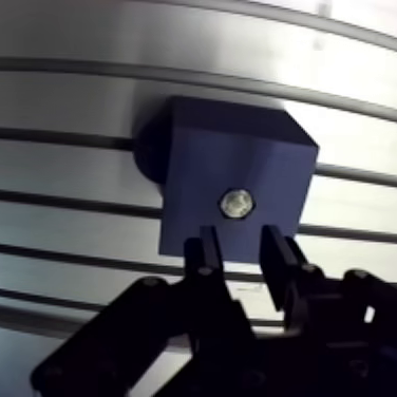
The blue block seen at <198, 158> lies at roughly 197 millimetres from the camera.
The bolt seen at <237, 203> is roughly 17 millimetres across.
The distance from the camera to the bolt seen at <237, 203> comes out to 208 millimetres.
The direct distance between the blue block seen at <198, 158> and the bolt seen at <237, 203> works out to 32 millimetres.
